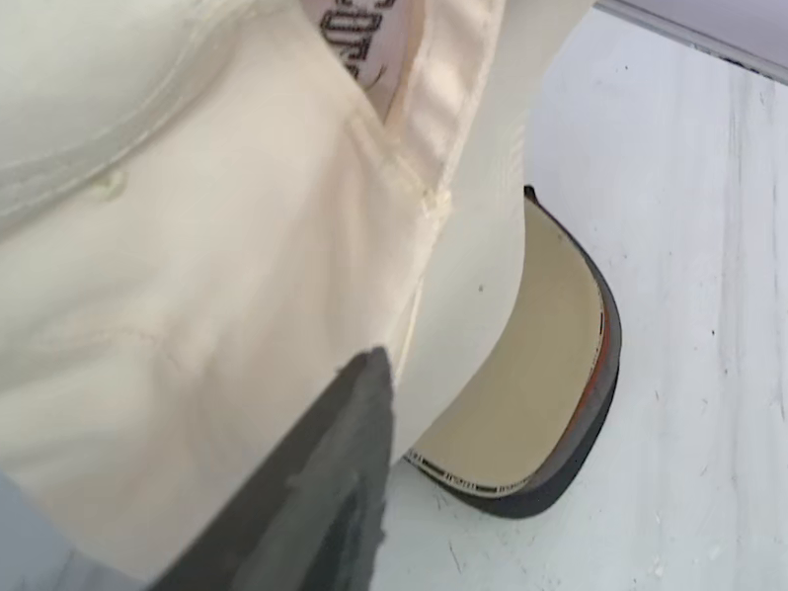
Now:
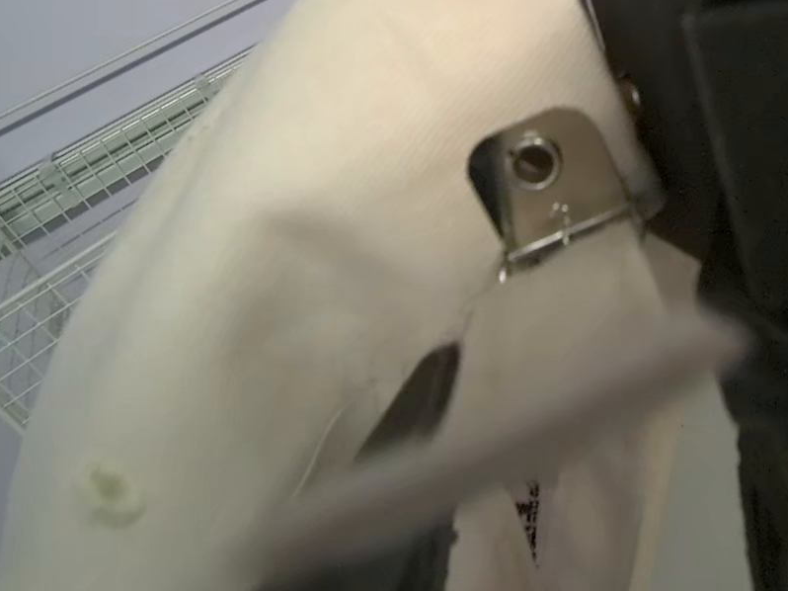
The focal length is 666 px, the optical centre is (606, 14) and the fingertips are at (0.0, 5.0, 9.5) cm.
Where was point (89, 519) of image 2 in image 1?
out of view
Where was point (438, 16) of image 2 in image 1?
out of view
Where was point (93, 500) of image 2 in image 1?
out of view
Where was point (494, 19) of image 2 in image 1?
out of view
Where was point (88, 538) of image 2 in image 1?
out of view
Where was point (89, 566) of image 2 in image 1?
[12, 13]
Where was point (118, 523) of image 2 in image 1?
out of view
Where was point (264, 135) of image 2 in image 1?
out of view
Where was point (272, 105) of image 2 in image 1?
out of view
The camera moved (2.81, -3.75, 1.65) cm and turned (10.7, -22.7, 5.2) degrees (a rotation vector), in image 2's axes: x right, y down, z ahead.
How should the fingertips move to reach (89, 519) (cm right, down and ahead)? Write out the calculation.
Match in image 1: out of view, so can't triangulate
Depth by eye ≈ 7.9 cm
Right of the camera ≈ -6.2 cm
Down from the camera ≈ 5.7 cm
From the fingertips = (right, down, depth) - fingertips = (-6.2, 5.7, 7.9) - (0.0, 5.0, 9.5) = (-6.2, 0.7, -1.6) cm
Between the fingers? no
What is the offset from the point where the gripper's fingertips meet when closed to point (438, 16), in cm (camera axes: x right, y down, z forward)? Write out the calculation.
Match in image 1: out of view, so can't triangulate
Depth by eye ≈ 8.7 cm
Right of the camera = (x - centre x) * depth / focal length = (438 - 606) * 8.7 / 666 = -2.2 cm
Down from the camera = (y - centre y) * depth / focal length = (16 - 14) * 8.7 / 666 = 0.0 cm
From the fingertips = (right, down, depth) - fingertips = (-2.2, 0.0, 8.7) - (0.0, 5.0, 9.5) = (-2.2, -5.0, -0.8) cm
Between the fingers? no
